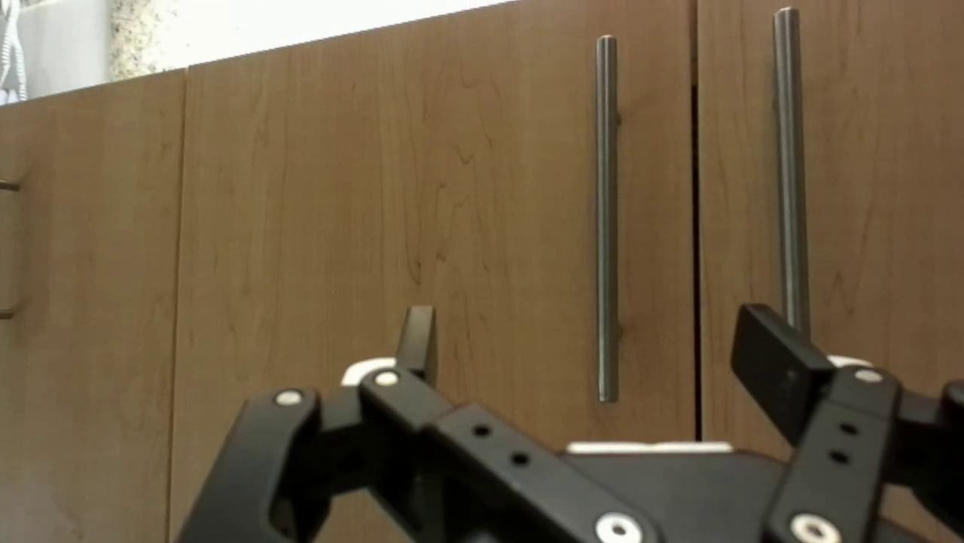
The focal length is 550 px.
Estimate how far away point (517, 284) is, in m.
0.344
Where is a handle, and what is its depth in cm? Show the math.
Pixel: (608, 219)
Opposite edges: (607, 35), (607, 403)
Size in pixels = 403 - 35 = 368 px
Actual size: about 20.8 cm
Distance from the camera = focal length * actual size / size in pixels = 550 * 20.8 / 368 = 31.1 cm
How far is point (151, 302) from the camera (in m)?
0.474
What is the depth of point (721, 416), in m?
0.296
